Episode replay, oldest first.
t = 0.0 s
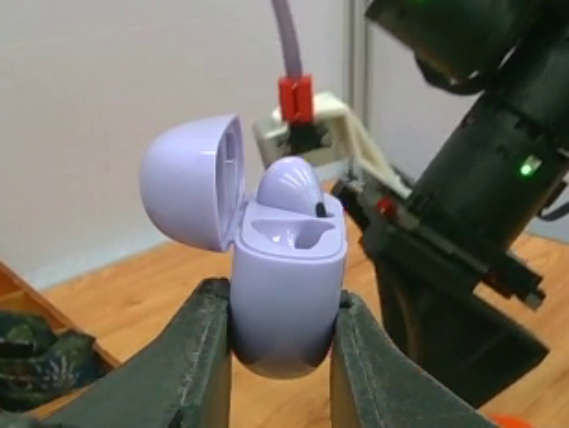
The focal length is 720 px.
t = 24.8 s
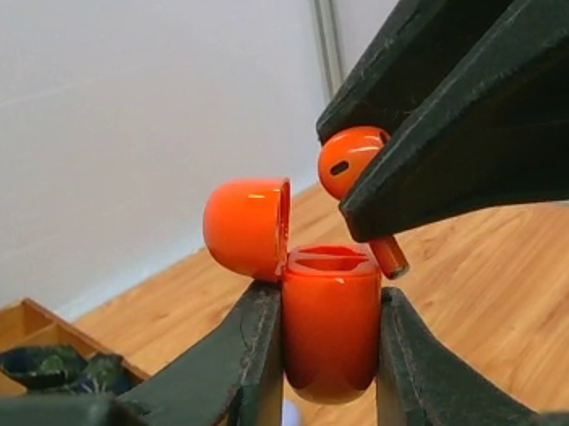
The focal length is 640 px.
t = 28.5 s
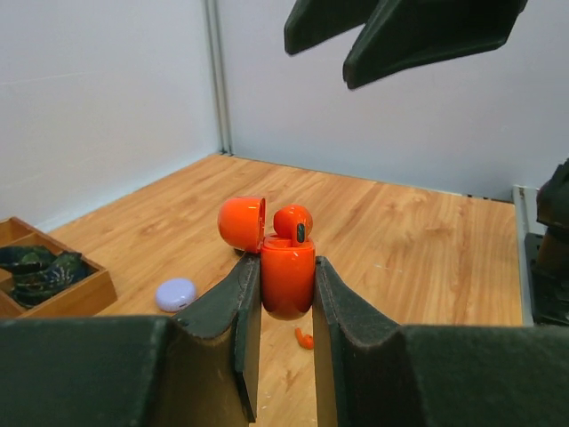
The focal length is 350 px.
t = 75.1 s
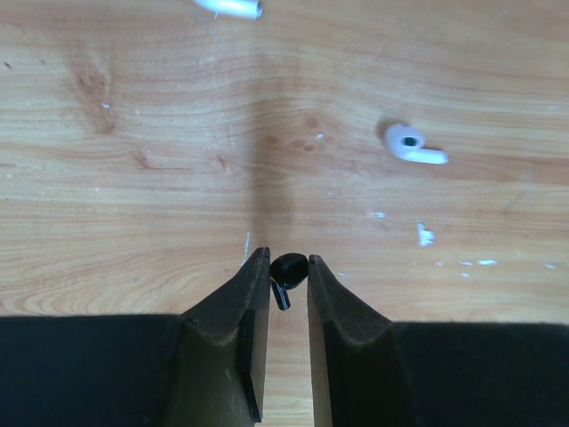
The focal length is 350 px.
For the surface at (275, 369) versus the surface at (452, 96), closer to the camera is the surface at (452, 96).
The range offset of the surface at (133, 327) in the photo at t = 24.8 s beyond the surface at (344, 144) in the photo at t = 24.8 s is 54.5 centimetres.
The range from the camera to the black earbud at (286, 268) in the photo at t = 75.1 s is 13.4 centimetres.
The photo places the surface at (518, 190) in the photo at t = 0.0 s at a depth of 32.5 centimetres.
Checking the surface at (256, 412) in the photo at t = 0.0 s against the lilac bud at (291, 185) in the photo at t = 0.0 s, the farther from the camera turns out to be the surface at (256, 412) in the photo at t = 0.0 s.
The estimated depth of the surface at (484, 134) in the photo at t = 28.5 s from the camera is 69.8 centimetres.
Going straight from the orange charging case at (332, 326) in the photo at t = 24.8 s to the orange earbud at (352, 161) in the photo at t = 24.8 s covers 3.2 centimetres.
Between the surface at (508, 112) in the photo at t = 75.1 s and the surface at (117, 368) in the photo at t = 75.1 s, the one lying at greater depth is the surface at (508, 112) in the photo at t = 75.1 s.
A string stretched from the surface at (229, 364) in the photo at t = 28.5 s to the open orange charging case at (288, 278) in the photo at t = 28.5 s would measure 5.2 centimetres.
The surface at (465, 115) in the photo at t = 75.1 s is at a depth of 15.3 centimetres.
